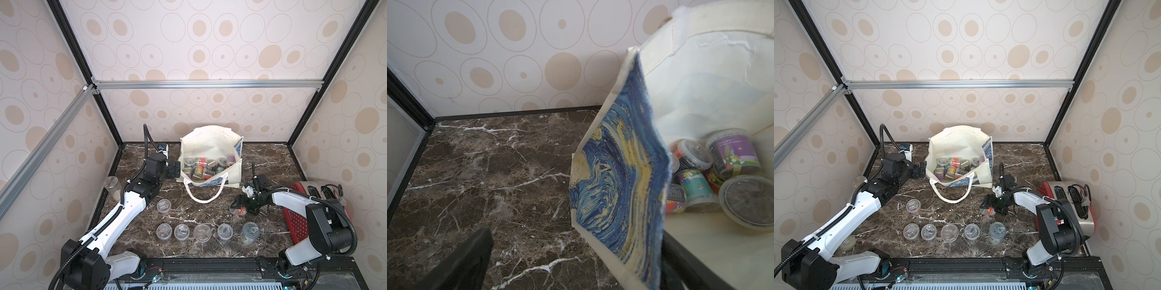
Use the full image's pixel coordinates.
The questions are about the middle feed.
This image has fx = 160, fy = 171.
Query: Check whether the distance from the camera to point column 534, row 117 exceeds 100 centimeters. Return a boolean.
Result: false
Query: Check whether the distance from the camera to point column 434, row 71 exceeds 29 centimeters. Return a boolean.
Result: true
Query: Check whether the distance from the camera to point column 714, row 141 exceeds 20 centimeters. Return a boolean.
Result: true
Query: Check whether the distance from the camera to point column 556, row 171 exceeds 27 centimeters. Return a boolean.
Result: true
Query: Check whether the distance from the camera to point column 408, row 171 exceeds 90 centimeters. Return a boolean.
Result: false
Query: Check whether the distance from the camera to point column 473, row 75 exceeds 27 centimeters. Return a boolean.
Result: true
